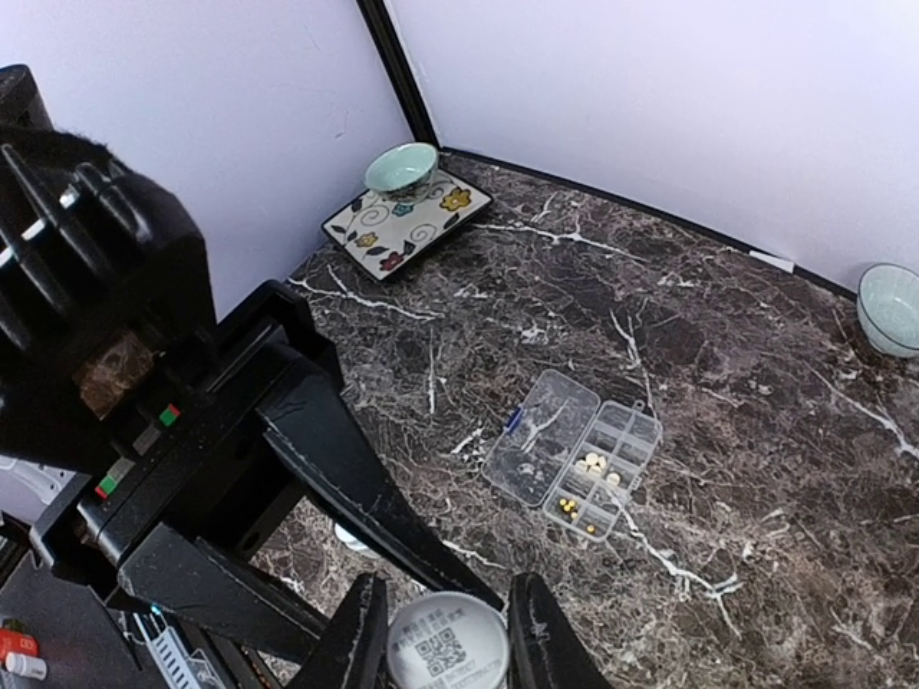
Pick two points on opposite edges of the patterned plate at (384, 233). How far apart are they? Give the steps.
Actual span ~ 20.7 cm
Edge pixels: (349, 254), (457, 177)
Apparent span = sqrt((457 - 349)**2 + (254 - 177)**2) = 133 px
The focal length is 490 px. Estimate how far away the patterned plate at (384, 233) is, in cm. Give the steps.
Depth = focal length * actual span / apparent span = 490 * 20.7 / 133 = 76.3 cm
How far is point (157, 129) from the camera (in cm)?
53.8
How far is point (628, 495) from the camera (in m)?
0.409
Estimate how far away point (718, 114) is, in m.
0.451
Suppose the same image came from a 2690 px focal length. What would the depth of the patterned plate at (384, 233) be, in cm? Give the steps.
Depth = focal length * actual span / apparent span = 2690 * 20.7 / 133 = 418.7 cm
